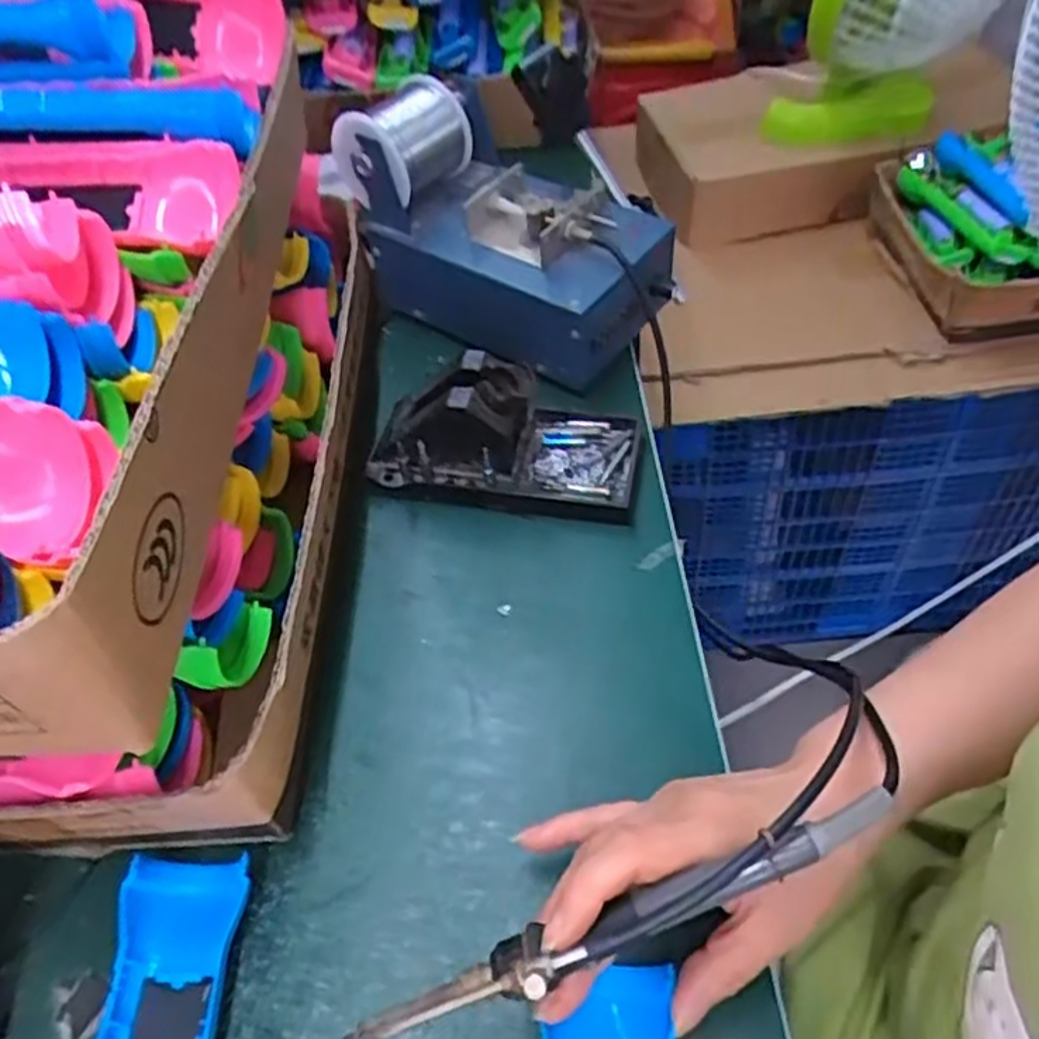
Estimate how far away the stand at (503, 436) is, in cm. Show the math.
Edge pixels: (390, 415), (640, 451)
Actual span ≈ 14.9 cm
Apparent span = √((640 - 390)² + (451 - 415)²) = 253 px
Focal length ≈ 840 px
Depth = focal length · actual span / apparent span = 840 · 14.9 / 253 = 49.5 cm
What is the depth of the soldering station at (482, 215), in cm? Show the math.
Edge pixels: (331, 138), (640, 331)
Actual span ≈ 24.1 cm
Apparent span = √((640 - 331)² + (331 - 138)²) = 364 px
Depth = focal length · actual span / apparent span = 840 · 24.1 / 364 = 55.6 cm
